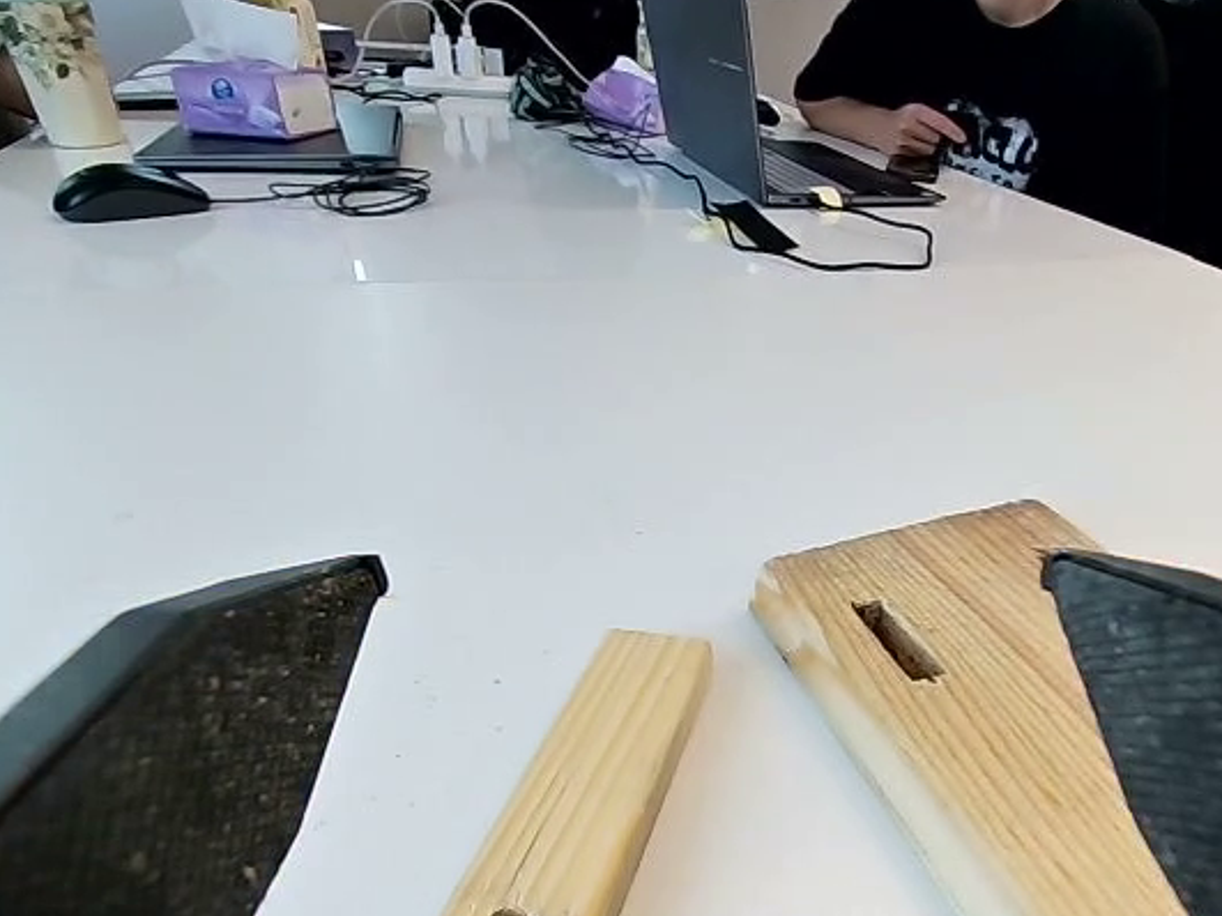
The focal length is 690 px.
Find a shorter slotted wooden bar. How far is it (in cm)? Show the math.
Location: (571, 838)
Edge pixels: (503, 813), (629, 885)
Apparent size = sqrt((629 - 503)^2 + (885 - 813)^2) = 145 px
True size ≈ 3.6 cm
Depth = focal length * true size / apparent size = 690 * 3.6 / 145 = 17.1 cm
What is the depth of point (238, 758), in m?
0.068
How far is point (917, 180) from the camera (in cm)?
90.9
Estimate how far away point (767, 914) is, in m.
0.173
